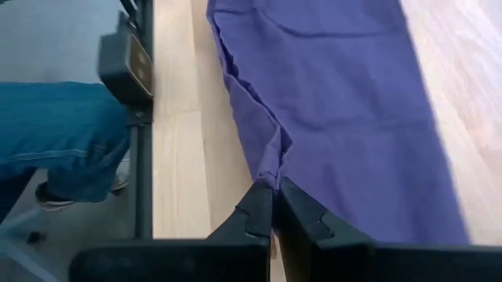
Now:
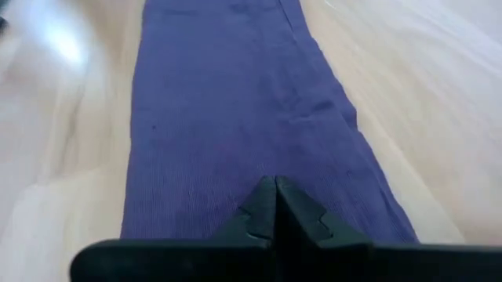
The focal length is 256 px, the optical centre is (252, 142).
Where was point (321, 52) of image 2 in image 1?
[413, 54]
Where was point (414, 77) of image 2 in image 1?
[464, 78]
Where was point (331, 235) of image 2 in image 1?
on the gripper
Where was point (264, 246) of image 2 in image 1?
on the gripper
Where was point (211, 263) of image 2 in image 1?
on the gripper
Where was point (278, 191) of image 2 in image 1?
on the gripper
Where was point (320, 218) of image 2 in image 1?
on the gripper
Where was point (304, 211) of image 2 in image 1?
on the gripper
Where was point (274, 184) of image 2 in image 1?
on the gripper
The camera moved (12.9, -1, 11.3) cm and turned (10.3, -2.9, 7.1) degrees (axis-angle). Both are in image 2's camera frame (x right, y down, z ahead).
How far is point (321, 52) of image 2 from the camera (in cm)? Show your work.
In image 1: (413, 54)
Lens distortion: small
Corrected for the turn = (413, 54) rotated by (-10.3, 2.9, -7.1) degrees = (414, 82)
Shift in x = 414 − 321 = 93 px
Pixels from centre = 414 − 252 = 162 px
Depth = (focal length × move right − pixels from centre × move ahead) / shift = (256 × 12.9 − 162 × 11.3) / 93 = (3302.4 − 1830.6) / 93 = 1471.8 / 93 = 15.8 cm
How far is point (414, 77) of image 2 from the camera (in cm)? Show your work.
In image 1: (464, 78)
Lens distortion: small
Corrected for the turn = (464, 78) rotated by (-10.3, 2.9, -7.1) degrees = (471, 97)
Shift in x = 471 − 414 = 57 px
Pixels from centre = 471 − 252 = 219 px
Depth = (focal length × move right − pixels from centre × move ahead) / shift = (256 × 12.9 − 219 × 11.3) / 57 = (3302.4 − 2474.7) / 57 = 827.7 / 57 = 14.5 cm
